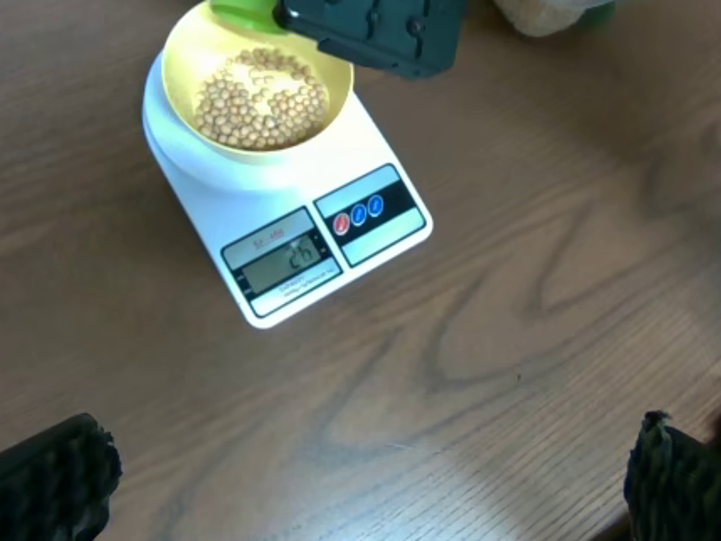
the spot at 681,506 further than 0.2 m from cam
no

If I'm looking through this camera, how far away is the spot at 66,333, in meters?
0.366 m

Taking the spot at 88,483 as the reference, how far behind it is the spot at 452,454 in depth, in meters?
0.286 m

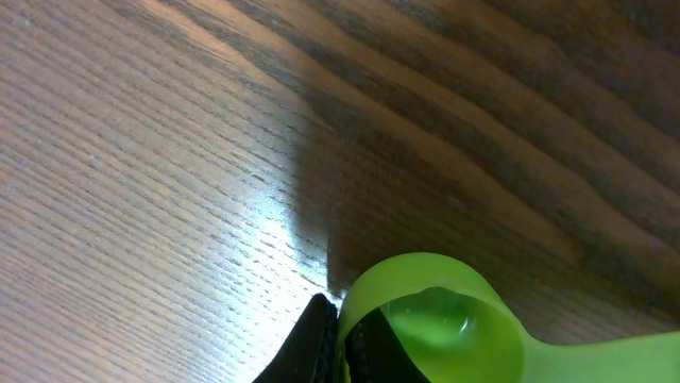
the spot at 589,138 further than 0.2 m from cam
no

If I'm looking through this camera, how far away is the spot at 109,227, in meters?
0.107 m

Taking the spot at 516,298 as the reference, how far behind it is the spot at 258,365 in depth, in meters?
0.020 m

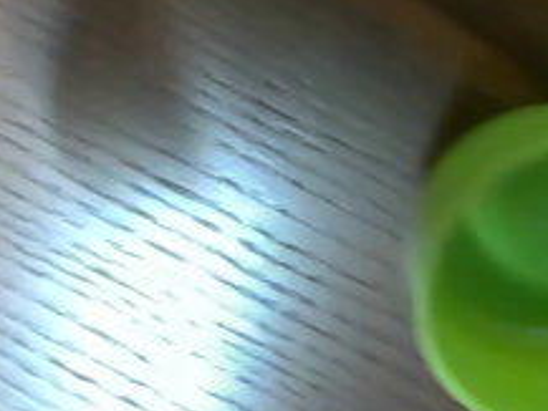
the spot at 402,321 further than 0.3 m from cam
no

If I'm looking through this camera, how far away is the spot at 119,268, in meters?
0.141 m

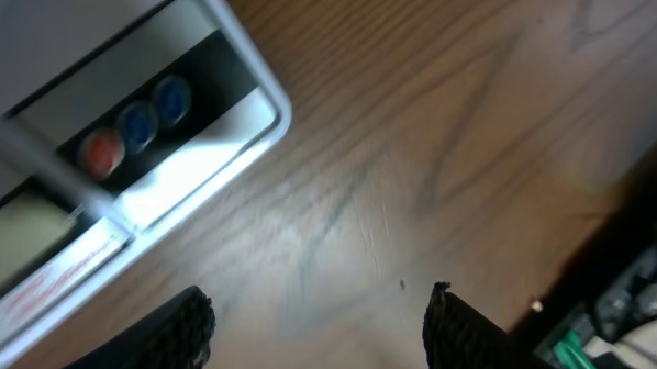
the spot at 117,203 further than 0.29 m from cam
no

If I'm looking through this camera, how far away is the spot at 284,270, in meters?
0.176 m

